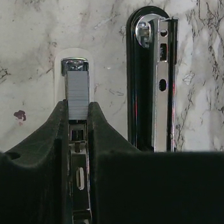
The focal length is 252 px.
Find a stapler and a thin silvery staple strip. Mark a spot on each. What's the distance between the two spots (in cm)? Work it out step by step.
Stapler: pixel (150, 93), depth ≈ 18.4 cm
Thin silvery staple strip: pixel (75, 89), depth ≈ 15.7 cm
Gap across the image ≈ 5.3 cm
Depth gap = 18.4 − 15.7 = 2.7 cm
Straight-line distance = √(gap across the image² + depth gap²) = √(5.3² + 2.7²) = 5.9 cm
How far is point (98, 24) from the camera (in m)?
0.199
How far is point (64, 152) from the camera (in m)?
0.092
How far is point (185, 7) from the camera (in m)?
0.210
